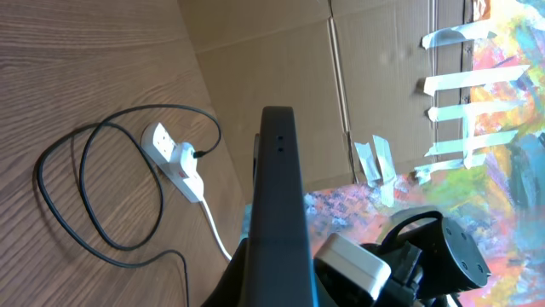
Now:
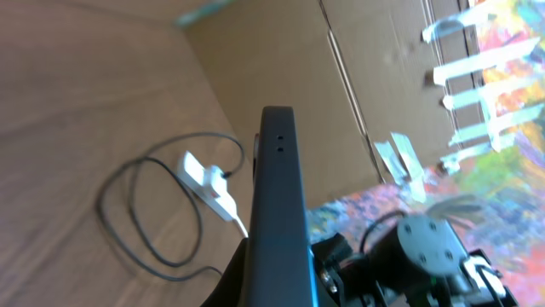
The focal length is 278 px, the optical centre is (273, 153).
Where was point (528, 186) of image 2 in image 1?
[487, 205]
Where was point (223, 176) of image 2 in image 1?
[194, 154]
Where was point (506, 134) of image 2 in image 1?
[478, 153]
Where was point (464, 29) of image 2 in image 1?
[463, 42]
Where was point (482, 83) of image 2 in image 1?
[468, 101]
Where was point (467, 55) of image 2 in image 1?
[460, 69]
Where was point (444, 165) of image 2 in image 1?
[417, 175]
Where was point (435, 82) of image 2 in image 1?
[425, 91]
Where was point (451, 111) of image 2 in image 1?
[434, 123]
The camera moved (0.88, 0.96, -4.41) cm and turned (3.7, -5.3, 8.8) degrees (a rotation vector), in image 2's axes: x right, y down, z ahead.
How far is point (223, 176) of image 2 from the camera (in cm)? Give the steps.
Match in image 1: (194, 154)
Lens distortion: small
Corrected for the turn = (194, 154) rotated by (-3.7, 5.3, -8.8) degrees = (223, 182)
Disparity in y = 182 - 176 = 6 px, too small to triangulate
Estimated depth ~ 59.9 cm
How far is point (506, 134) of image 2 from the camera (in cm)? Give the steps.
Match in image 1: (478, 153)
Lens distortion: small
Corrected for the turn = (478, 153) rotated by (-3.7, 5.3, -8.8) degrees = (519, 136)
Disparity in x = 519 - 506 = 13 px
Pixels from centre = 519 - 273 = 246 px
Depth = (focal length * move right - pixels from centre * move ahead) / disparity = (278 * 0.88 - 246 * (-4.41)) / 13 = (244.64 - (-1084.86)) / 13 = 1329.5 / 13 = 102.3 cm
